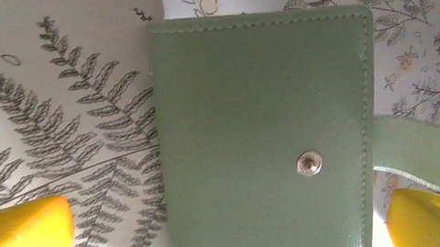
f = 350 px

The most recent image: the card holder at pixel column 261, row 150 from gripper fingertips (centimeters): 3.1
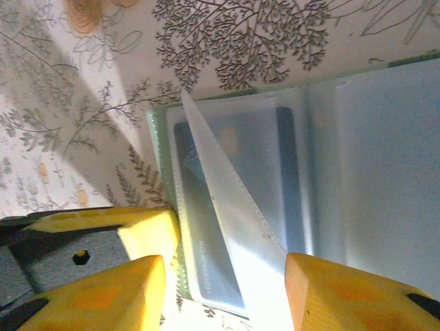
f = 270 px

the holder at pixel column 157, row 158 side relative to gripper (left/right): left
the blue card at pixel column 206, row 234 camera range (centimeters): 12.9
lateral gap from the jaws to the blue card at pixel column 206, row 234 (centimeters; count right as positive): -0.9
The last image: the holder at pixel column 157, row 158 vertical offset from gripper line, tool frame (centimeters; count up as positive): +1.3
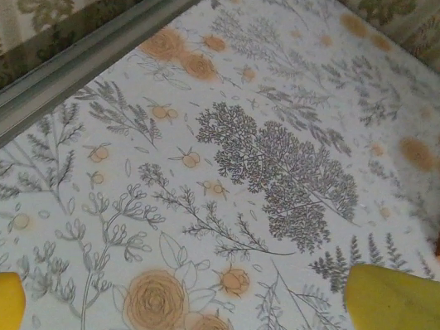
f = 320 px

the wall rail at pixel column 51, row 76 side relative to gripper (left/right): left
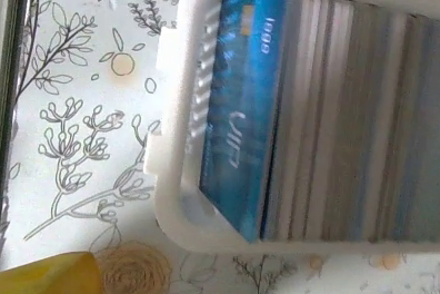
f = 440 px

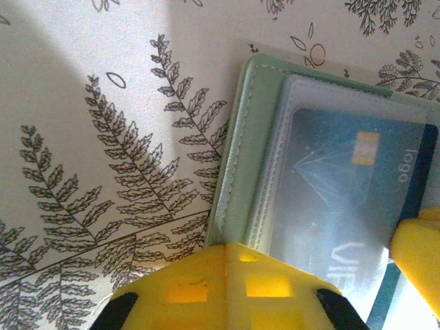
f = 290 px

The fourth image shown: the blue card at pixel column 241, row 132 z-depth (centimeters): 15.7
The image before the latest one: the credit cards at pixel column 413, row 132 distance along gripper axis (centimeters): 6.8
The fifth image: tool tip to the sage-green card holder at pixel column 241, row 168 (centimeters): 3.1
